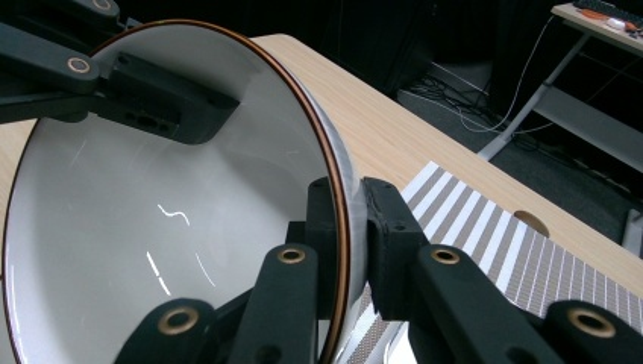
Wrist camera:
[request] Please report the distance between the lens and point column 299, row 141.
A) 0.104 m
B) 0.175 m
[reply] A)
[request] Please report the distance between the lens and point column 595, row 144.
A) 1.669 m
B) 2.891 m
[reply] A)
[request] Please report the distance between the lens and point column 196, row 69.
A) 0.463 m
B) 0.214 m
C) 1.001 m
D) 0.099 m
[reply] D)
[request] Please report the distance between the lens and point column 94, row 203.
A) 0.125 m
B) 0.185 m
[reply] A)
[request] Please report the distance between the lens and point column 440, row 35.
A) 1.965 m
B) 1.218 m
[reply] A)
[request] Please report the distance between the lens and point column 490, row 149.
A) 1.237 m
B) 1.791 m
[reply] B)
